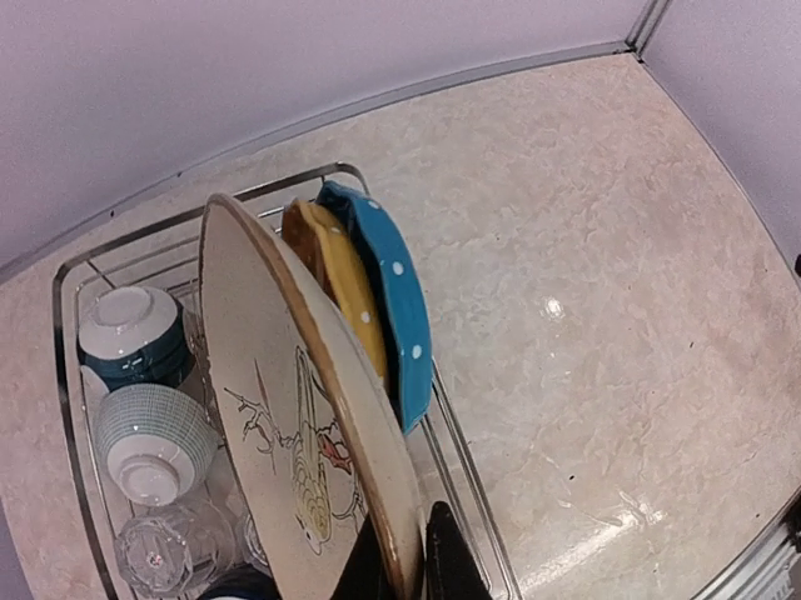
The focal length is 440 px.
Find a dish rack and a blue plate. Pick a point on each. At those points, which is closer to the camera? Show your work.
Dish rack: pixel (157, 255), depth: about 45.1 cm
Blue plate: pixel (377, 238), depth: about 24.3 cm
Depths: 24.3 < 45.1
Closer to the camera: blue plate
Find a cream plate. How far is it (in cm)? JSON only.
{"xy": [316, 440], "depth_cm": 14.0}
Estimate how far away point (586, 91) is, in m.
0.561
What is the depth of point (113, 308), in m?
0.315
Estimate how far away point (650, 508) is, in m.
0.377
